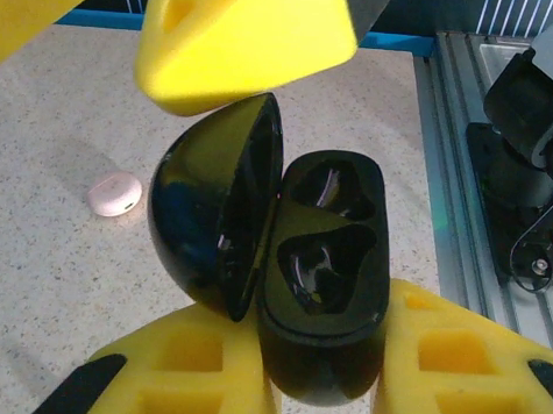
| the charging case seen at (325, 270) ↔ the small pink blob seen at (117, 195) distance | 39.0 cm |
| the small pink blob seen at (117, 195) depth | 41.6 cm |
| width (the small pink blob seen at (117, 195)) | 4.7 cm |
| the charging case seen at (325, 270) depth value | 7.5 cm |
